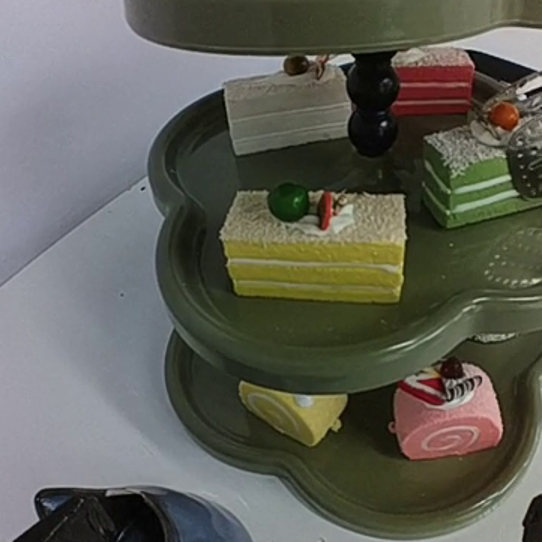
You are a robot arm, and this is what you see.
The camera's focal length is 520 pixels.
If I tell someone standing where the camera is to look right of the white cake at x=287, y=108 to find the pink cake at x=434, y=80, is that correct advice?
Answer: Yes.
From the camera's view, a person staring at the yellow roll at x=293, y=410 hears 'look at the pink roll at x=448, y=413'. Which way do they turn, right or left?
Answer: Right.
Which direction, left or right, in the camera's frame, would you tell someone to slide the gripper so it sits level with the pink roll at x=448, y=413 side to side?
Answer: Right.
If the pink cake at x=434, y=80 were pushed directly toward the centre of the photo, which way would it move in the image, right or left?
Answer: Left.
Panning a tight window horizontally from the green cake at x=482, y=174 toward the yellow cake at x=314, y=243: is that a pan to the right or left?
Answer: Left.
